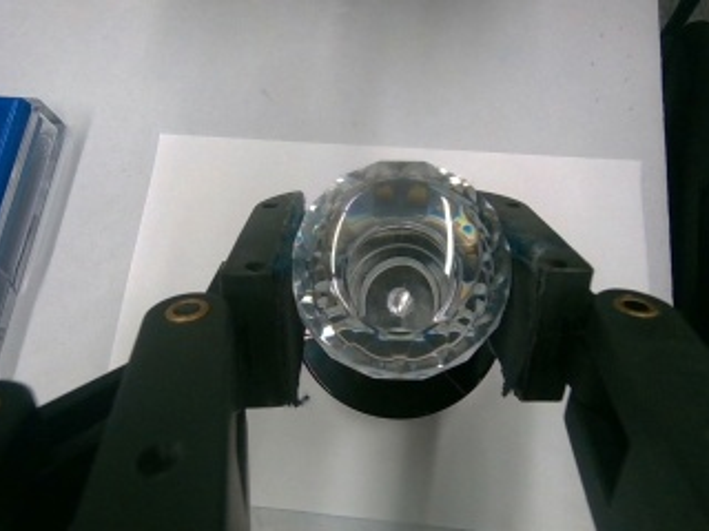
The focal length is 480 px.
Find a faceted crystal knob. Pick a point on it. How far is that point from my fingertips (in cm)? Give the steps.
Where the fingertips would meet: at (385, 245), depth ≈ 10.8 cm
Faceted crystal knob: at (399, 259), depth ≈ 7.6 cm
Forward = object depth − fingertip depth = 7.6 − 10.8 = -3.2 cm
Right of the fingertips ≈ 0.1 cm
Down from the fingertips ≈ 0.4 cm
Distance = √(forward² + right² + down²) = √((-3.2)² + 0.1² + 0.4²) = 3.2 cm
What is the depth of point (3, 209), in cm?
13.5
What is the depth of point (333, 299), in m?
0.073
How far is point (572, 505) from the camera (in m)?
0.120
